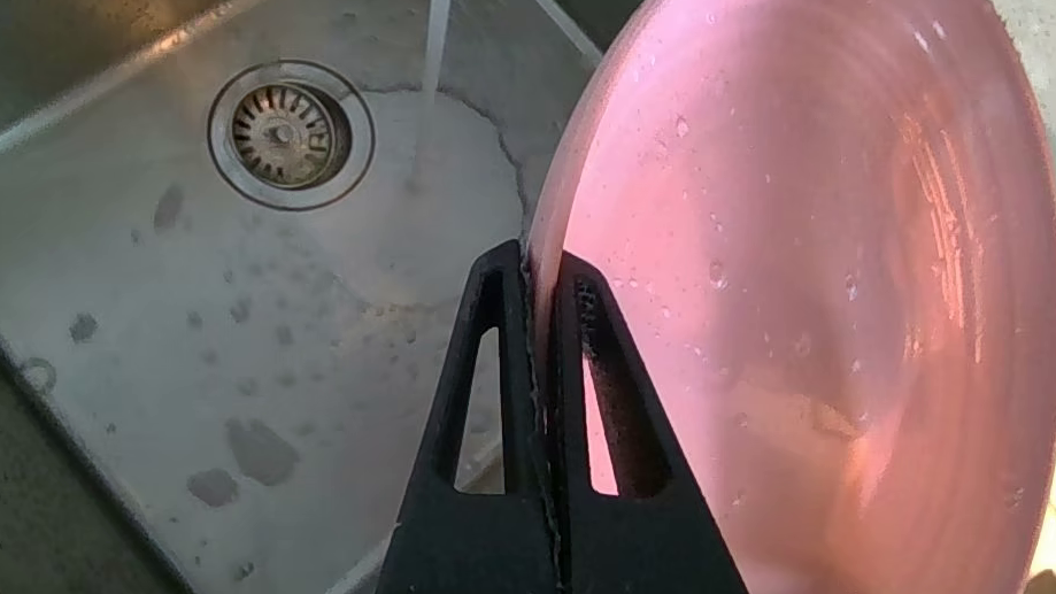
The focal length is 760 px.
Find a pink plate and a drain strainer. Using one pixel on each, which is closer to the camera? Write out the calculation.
Pink plate: at (802, 182), depth: about 19.5 cm
Drain strainer: at (286, 116), depth: about 55.0 cm
Depths: 19.5 < 55.0
Closer: pink plate
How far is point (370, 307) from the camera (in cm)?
52.3
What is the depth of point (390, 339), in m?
0.519
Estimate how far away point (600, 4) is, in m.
0.566
